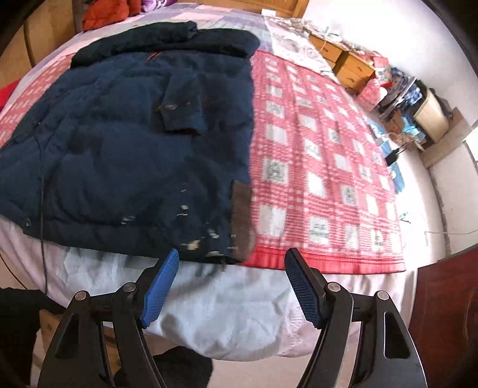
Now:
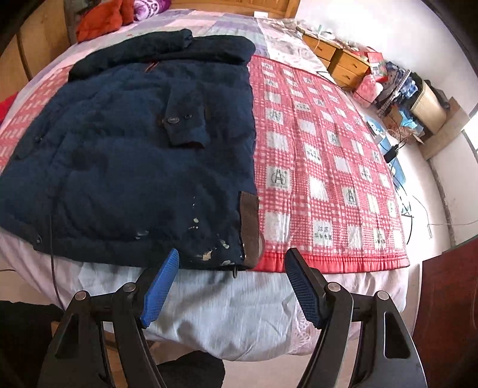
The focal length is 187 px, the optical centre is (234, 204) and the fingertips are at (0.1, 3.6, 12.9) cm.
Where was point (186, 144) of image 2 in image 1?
[182, 130]
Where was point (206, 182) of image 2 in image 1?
[199, 169]
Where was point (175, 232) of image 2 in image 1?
[163, 219]
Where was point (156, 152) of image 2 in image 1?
[151, 138]
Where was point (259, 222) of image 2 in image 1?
[252, 214]
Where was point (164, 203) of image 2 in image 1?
[155, 190]
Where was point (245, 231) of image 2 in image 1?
[236, 222]
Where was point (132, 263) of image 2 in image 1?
[118, 250]
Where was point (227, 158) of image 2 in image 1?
[222, 146]
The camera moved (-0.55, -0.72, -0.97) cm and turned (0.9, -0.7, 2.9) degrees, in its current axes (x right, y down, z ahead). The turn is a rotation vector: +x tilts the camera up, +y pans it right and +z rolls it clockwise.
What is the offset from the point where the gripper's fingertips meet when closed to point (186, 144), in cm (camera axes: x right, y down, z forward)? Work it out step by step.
Match in image 1: (182, 130)
Lens distortion: small
Without the rotation = (182, 130) rotated by (-0.9, 0.7, -2.9) degrees = (181, 136)
Disparity in y = 136 − 144 = -8 px, too small to triangulate
Depth ≈ 22.8 cm
Right of the camera ≈ -6.3 cm
Down from the camera ≈ -7.8 cm
Offset = (right, down, depth) − fingertips = (-6.3, -7.8, 22.8) − (0.1, 3.6, 12.9) = (-6.4, -11.4, 9.9) cm
Would closing now pinch that exact spot? no
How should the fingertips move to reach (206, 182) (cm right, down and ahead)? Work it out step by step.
Match in image 1: (199, 169)
Lens distortion: small
Without the rotation = (199, 169) rotated by (-0.9, 0.7, -2.9) degrees = (200, 174)
Disparity in y = 174 − 182 = -8 px, too small to triangulate
Depth ≈ 20.4 cm
Right of the camera = (x − centre x) × depth ÷ focal length = (206 − 234) × 20.4 ÷ 187 = -3.1 cm
Down from the camera = (y − centre y) × depth ÷ focal length = (182 − 204) × 20.4 ÷ 187 = -2.4 cm
Offset = (right, down, depth) − fingertips = (-3.1, -2.4, 20.4) − (0.1, 3.6, 12.9) = (-3.2, -6.0, 7.5) cm
Would closing now pinch that exact spot? no
